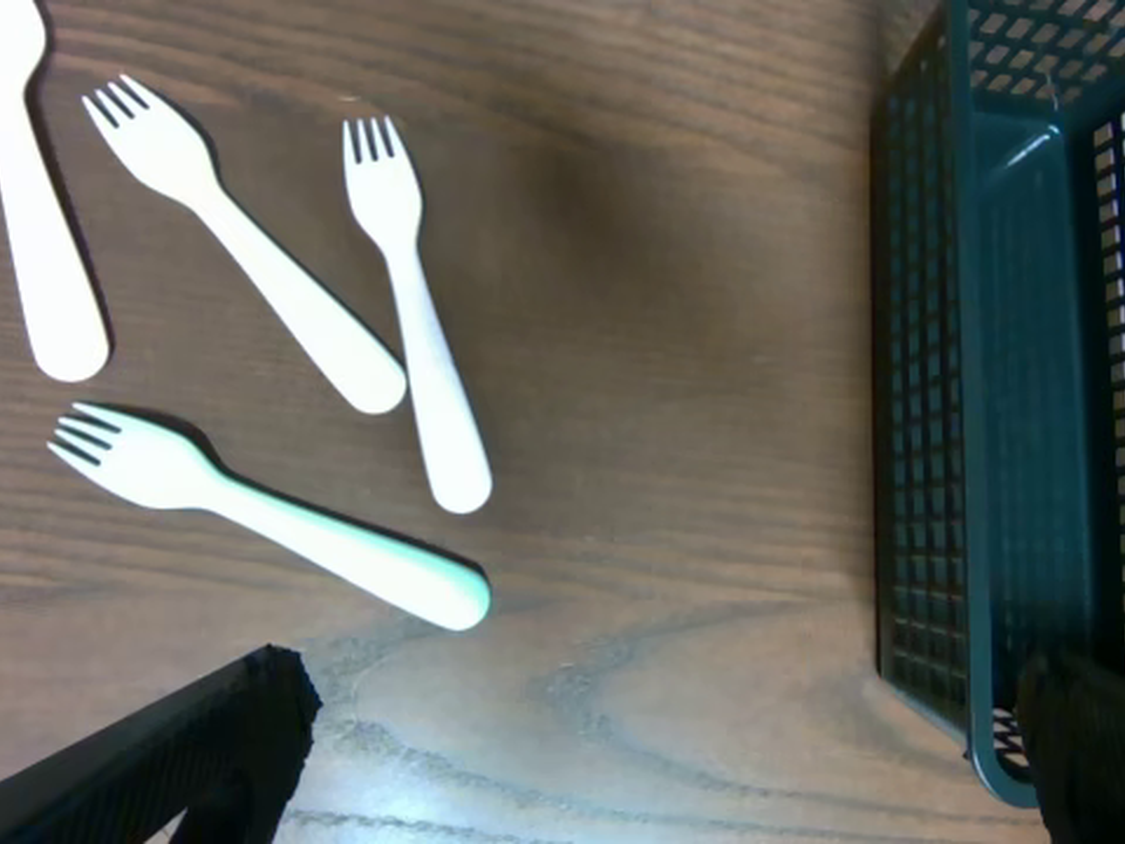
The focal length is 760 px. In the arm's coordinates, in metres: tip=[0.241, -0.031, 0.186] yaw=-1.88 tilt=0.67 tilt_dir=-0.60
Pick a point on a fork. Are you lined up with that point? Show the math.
Fork: at (160, 144)
Where the gripper would land if lowered straight down: (539, 605)
Gap right in the image ~ -0.143 m
Gap up in the image ~ 0.163 m
Image right, in the arm's axes = (cos(yaw), sin(yaw)) = (cos(-1.88), sin(-1.88)) = (-0.304, -0.953)
Image up, in the arm's axes = (-sin(yaw), cos(yaw)) = (0.953, -0.304)
Move = gap right * image right + gap up * image up = -0.143 * (-0.304, -0.953) + 0.163 * (0.953, -0.304) = (0.199, 0.087) m
Target = tip + move = (0.241, -0.031) + (0.199, 0.087) = (0.440, 0.056) m
Distance to move = sqrt(0.199**2 + 0.087**2) = 0.217 m
Lined up (within 0.02 m)? 0.217 >= 0.02, so no
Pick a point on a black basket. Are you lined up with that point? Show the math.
Black basket: at (1091, 516)
Where the gripper would land if lowered straight down: (539, 605)
Gap right in the image ~ 0.236 m
Gap up in the image ~ 0.038 m
Image right, in the arm's axes = (cos(yaw), sin(yaw)) = (cos(-1.88), sin(-1.88)) = (-0.304, -0.953)
Image up, in the arm's axes = (-sin(yaw), cos(yaw)) = (0.953, -0.304)
Move = gap right * image right + gap up * image up = 0.236 * (-0.304, -0.953) + 0.038 * (0.953, -0.304) = (-0.036, -0.236) m
Target = tip + move = (0.241, -0.031) + (-0.036, -0.236) = (0.205, -0.267) m
Distance to move = sqrt((-0.036)**2 + (-0.236)**2) = 0.239 m
Lined up (within 0.02 m)? 0.239 >= 0.02, so no
